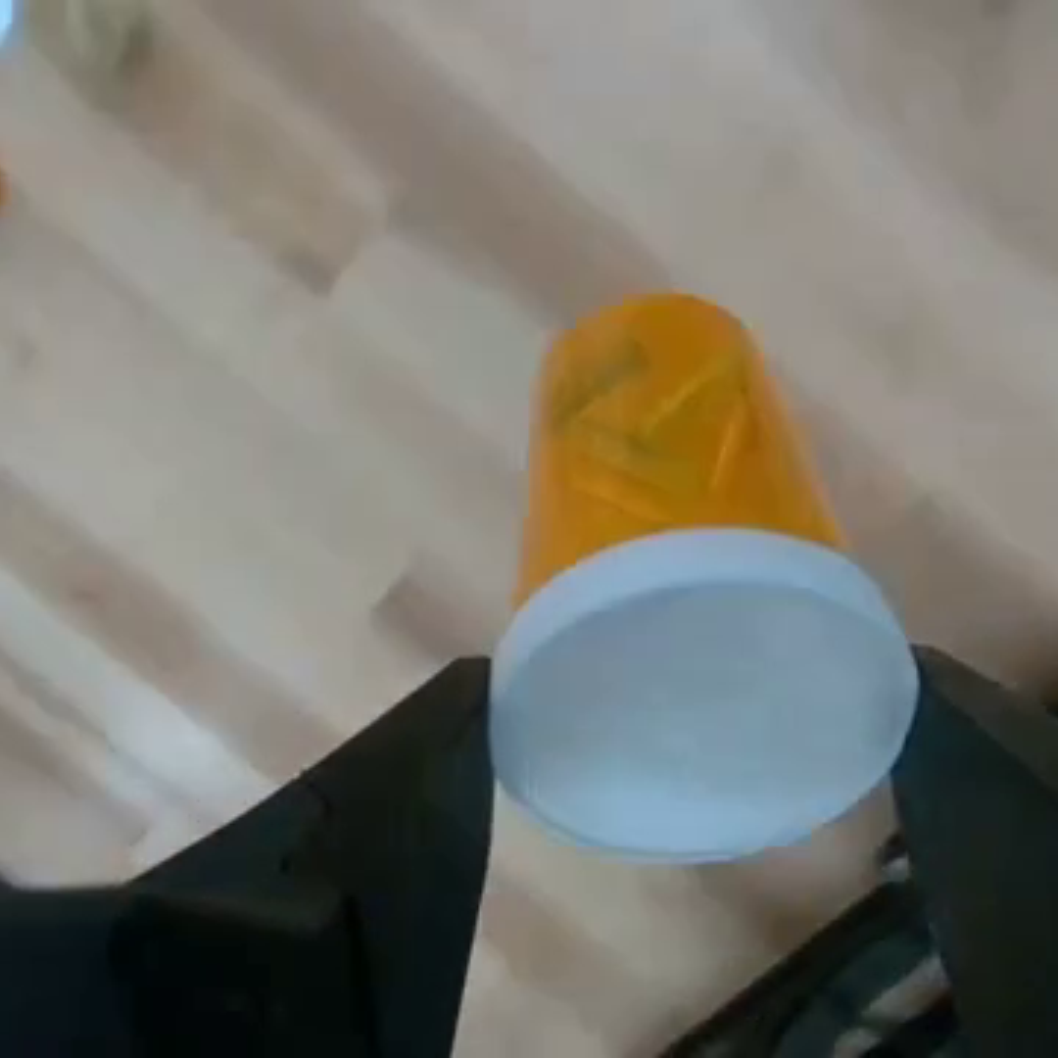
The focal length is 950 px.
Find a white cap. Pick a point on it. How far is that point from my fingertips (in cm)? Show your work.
Where the fingertips would meet: at (680, 695), depth ~ 10.9 cm
White cap: at (703, 665), depth ~ 9.4 cm
Forward = object depth - fingertip depth = 9.4 - 10.9 = -1.5 cm
Right of the fingertips ~ 0.1 cm
Down from the fingertips ~ -0.6 cm
Straight-line distance = sqrt(forward**2 + right**2 + down**2) = sqrt((-1.5)**2 + 0.1**2 + (-0.6)**2) = 1.6 cm
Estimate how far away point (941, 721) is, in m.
0.088
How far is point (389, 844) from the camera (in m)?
0.069
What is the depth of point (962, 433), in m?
0.306
